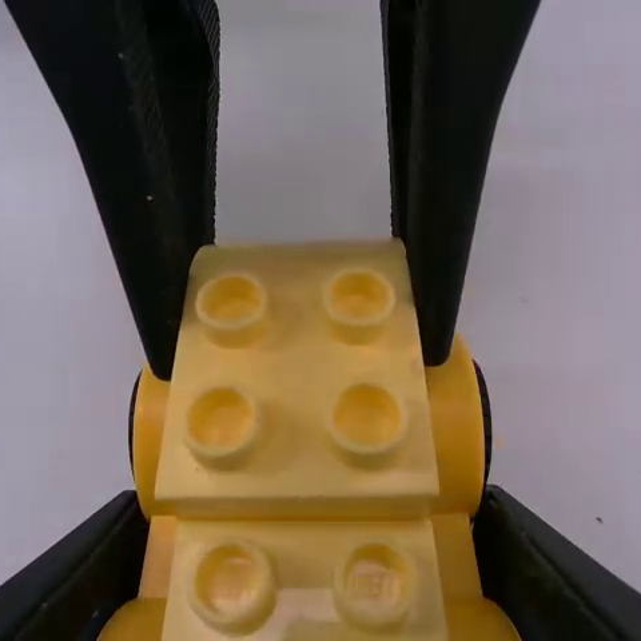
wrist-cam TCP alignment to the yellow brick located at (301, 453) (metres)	left by 0.001, up by 0.032
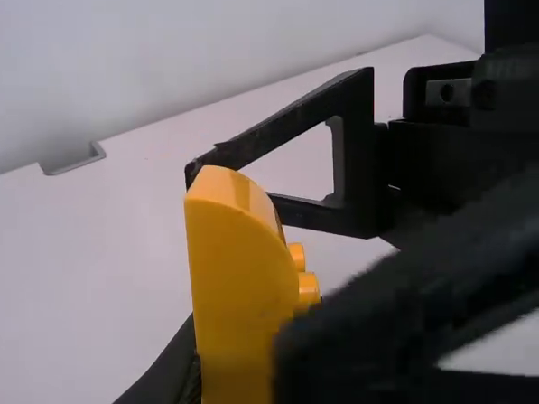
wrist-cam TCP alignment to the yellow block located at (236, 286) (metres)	left by 0.004, up by 0.029
